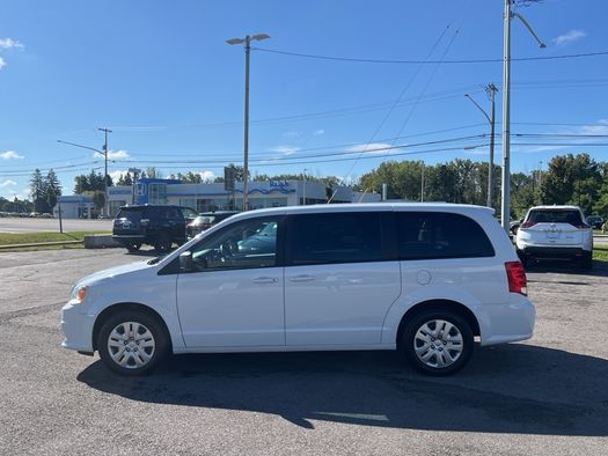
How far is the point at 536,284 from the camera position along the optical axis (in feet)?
41.5

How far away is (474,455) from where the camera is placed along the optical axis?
12.8ft

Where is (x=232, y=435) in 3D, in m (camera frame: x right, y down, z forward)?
(-0.55, 1.59, 4.27)

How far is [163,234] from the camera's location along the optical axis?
72.3 ft

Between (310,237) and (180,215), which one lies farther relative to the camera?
(180,215)

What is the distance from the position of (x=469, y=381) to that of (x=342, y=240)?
1.88m

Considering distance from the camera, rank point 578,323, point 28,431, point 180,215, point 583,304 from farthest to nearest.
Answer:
point 180,215 > point 583,304 > point 578,323 > point 28,431

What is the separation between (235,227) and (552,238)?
36.7 ft

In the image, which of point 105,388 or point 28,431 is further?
point 105,388

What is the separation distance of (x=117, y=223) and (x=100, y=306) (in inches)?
661

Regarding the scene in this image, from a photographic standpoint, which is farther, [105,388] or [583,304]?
[583,304]

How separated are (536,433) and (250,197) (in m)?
66.8

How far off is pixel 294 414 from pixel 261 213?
2.13 meters

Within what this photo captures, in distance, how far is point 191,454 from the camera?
397 cm

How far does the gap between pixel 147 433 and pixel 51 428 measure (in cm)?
78

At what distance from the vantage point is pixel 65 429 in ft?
14.5

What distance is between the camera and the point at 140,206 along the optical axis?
21.7 m

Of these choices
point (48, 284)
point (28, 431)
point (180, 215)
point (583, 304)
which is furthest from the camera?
point (180, 215)

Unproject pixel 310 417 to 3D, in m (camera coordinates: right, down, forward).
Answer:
(0.06, 1.57, 4.63)

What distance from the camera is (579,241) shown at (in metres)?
14.3

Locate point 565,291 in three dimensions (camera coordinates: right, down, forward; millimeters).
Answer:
(5430, 1311, 11537)

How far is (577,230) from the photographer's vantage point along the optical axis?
14.3 m

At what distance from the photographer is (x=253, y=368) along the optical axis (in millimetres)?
5992
